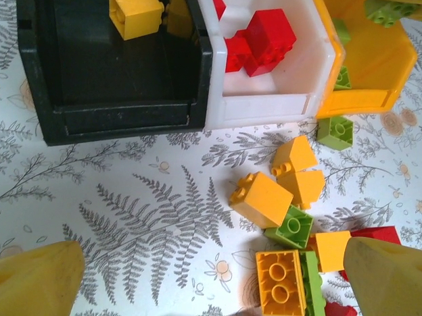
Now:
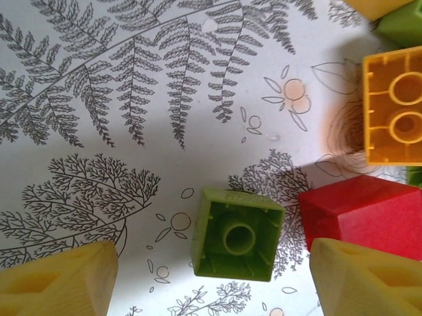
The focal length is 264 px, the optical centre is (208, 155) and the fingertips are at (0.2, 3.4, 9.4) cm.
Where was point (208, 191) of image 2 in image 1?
out of view
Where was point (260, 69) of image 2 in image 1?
[203, 255]
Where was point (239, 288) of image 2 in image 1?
out of view
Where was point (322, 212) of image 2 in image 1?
out of view
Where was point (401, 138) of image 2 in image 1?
[277, 299]
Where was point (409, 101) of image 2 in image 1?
[278, 279]
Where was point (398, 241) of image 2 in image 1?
out of view
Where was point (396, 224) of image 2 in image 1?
out of view
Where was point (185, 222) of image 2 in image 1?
out of view
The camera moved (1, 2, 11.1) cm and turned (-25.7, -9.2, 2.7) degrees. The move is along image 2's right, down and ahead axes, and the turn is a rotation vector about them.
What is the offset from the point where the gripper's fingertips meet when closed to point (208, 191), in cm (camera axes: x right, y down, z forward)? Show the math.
Match in image 1: out of view, so can't triangulate
Depth by eye ≈ 11.5 cm
Right of the camera = (x − centre x) × depth ÷ focal length = (208 − 208) × 11.5 ÷ 264 = 0.0 cm
Down from the camera = (y − centre y) × depth ÷ focal length = (191 − 155) × 11.5 ÷ 264 = 1.6 cm
Offset = (right, down, depth) − fingertips = (0.0, 1.6, 11.5) − (0.2, 3.4, 9.4) = (-0.2, -1.8, 2.1) cm
Would the fingertips close on that exact spot? no
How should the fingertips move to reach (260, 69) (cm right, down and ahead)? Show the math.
Match in image 1: (203, 255)
Lens distortion: small
With the camera's turn undone = (203, 255) rotated by (25.7, 9.2, -2.7) degrees = (247, 131)
Shift in y = 131 − 69 = 62 px
Pixels from centre = 131 − 155 = -24 px
Depth = (focal length × move down − pixels from centre × move ahead) ÷ shift = (264 × 2 − (-24) × 11.1) ÷ 62 = (528 − (-266.4)) ÷ 62 = 794.4 ÷ 62 = 12.8 cm
Right of the camera = (x − centre x) × depth ÷ focal length = (260 − 208) × 12.8 ÷ 264 = 2.5 cm
Down from the camera = (y − centre y) × depth ÷ focal length = (69 − 155) × 12.8 ÷ 264 = -4.2 cm
Offset = (right, down, depth) − fingertips = (2.5, -4.2, 12.8) − (0.2, 3.4, 9.4) = (2.3, -7.6, 3.4) cm
Would the fingertips close on that exact spot? no
